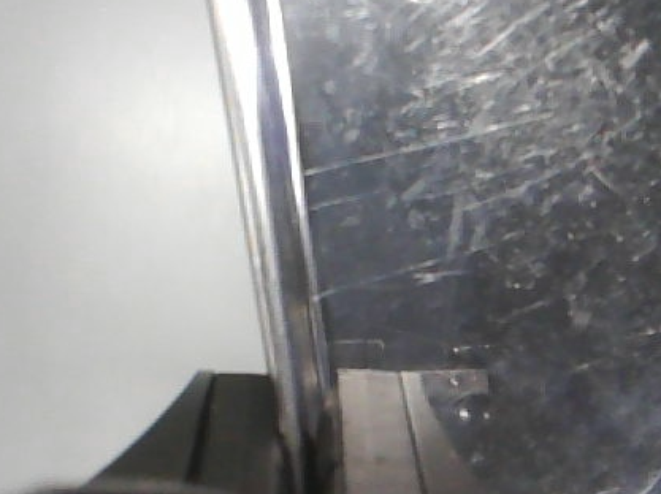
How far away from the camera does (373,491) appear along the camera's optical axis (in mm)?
89

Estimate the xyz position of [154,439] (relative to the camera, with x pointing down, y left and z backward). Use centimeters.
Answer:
(2.4, 2.2, -9.7)

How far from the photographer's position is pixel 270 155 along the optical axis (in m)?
0.166

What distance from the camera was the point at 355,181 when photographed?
151 mm

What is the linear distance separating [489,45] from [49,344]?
1.055 meters

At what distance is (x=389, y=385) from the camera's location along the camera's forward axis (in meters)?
0.115

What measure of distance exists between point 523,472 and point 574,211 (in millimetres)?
54

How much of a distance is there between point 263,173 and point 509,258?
54 millimetres

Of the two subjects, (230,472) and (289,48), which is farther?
(289,48)

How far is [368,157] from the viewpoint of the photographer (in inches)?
5.86

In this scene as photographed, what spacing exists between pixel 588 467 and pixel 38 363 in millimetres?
1030

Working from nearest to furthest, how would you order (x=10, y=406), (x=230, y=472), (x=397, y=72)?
(x=230, y=472)
(x=397, y=72)
(x=10, y=406)

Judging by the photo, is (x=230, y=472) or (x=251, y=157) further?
(x=251, y=157)

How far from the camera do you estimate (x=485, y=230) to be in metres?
0.149

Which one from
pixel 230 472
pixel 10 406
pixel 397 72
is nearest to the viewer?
pixel 230 472

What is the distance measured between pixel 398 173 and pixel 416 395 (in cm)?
4.9

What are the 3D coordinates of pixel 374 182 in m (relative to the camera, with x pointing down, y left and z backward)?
(-0.012, -0.008, -0.150)

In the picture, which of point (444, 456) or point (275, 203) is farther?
point (275, 203)

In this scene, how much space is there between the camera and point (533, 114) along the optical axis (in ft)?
0.480

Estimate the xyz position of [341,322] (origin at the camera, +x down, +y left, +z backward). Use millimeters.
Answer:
(16, -2, -164)

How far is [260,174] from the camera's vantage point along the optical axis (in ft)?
0.551

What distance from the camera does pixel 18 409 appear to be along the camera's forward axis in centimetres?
105.3
